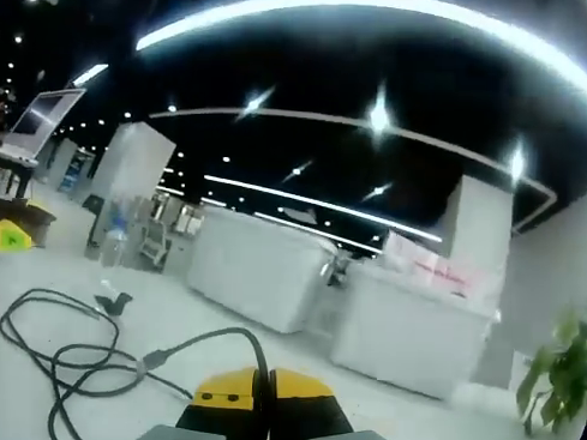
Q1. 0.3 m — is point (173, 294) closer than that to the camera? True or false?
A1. False.

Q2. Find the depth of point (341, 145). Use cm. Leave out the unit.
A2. 353.1

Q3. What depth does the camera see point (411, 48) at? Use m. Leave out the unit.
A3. 1.662

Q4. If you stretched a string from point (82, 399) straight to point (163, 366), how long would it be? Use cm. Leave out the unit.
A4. 13.9

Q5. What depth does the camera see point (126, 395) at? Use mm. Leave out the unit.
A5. 158

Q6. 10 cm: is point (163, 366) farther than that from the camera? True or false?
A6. True.

